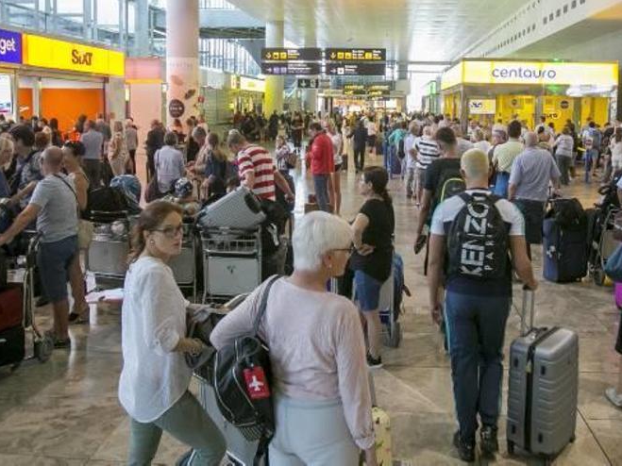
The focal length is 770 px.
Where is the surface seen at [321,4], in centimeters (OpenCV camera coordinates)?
(39, -856, 2894)

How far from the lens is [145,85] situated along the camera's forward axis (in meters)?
24.2

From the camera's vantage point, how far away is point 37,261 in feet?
20.2

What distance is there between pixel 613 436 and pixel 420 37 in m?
38.8

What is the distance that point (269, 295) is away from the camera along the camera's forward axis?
2.55 metres

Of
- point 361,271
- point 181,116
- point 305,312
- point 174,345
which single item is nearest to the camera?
point 305,312

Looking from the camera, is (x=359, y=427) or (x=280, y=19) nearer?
(x=359, y=427)

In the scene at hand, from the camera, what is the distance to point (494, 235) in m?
3.91

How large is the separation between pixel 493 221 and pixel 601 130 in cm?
1943

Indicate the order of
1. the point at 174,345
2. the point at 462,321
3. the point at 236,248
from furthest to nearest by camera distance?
the point at 236,248 > the point at 462,321 > the point at 174,345

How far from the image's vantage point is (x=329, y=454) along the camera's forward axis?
2.50 meters

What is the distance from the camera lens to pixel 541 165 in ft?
27.6

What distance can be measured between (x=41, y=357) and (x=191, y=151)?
8712mm

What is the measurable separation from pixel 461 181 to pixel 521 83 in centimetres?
1504

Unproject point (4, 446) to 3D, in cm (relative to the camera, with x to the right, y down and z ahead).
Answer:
(-177, 123, 457)

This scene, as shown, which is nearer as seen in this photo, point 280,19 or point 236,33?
point 280,19

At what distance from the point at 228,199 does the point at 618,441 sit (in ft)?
11.5

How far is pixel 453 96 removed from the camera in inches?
1011

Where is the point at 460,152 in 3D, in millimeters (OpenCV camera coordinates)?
(1857, -1006, 9555)

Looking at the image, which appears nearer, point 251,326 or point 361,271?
point 251,326

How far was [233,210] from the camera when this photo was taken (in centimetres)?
642

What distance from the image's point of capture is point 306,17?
3368 centimetres

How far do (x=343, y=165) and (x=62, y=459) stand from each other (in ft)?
56.1
